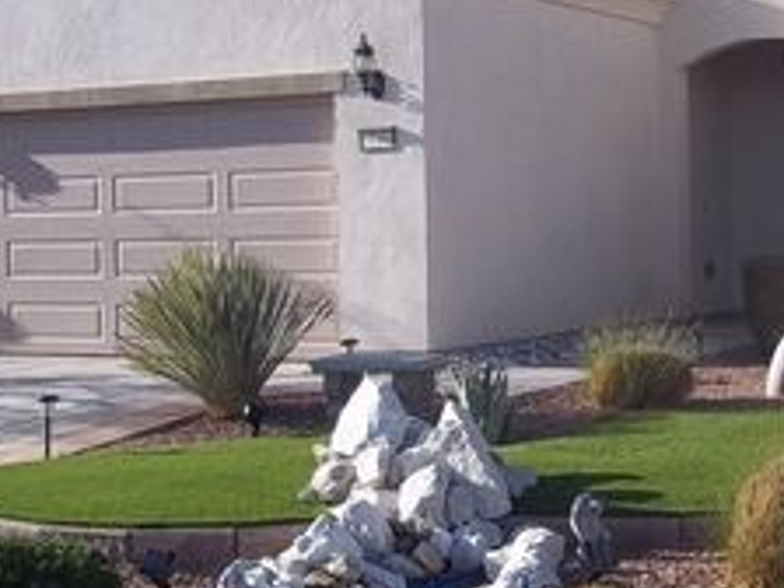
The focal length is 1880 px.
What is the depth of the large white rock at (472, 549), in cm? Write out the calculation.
Opposite edges: (450, 542), (503, 542)
Actual size ≈ 24.3 cm
Size in pixels = 503 − 450 = 53 px
Depth = focal length × actual size / size in pixels = 1880 × 24.3 / 53 = 862.0 cm
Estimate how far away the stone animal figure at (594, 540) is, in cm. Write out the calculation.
Opposite edges: (582, 492), (600, 576)
Actual size ≈ 38.0 cm
Size in pixels = √((600 − 582)² + (576 − 492)²) = 86 px
Depth = focal length × actual size / size in pixels = 1880 × 38.0 / 86 = 830.7 cm
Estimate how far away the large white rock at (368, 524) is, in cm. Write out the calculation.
Opposite edges: (350, 497), (390, 552)
Actual size ≈ 31.5 cm
Size in pixels = √((390 − 350)² + (552 − 497)²) = 68 px
Depth = focal length × actual size / size in pixels = 1880 × 31.5 / 68 = 870.9 cm
